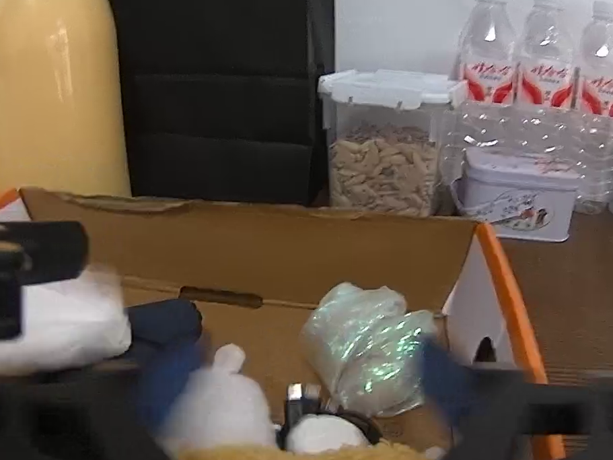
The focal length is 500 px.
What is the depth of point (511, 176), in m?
0.41
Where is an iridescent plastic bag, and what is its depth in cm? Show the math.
Pixel: (361, 343)
Endpoints: (356, 410), (373, 290)
Apparent size = √((373 − 356)² + (410 − 290)²) = 121 px
True size ≈ 5.7 cm
Distance from the camera = focal length × true size / apparent size = 500 × 5.7 / 121 = 23.6 cm
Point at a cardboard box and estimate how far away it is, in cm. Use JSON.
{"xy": [257, 270], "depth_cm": 32.0}
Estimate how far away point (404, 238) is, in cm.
29.3
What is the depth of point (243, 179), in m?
0.48
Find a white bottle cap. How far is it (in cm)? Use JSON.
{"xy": [608, 11], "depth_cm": 41.0}
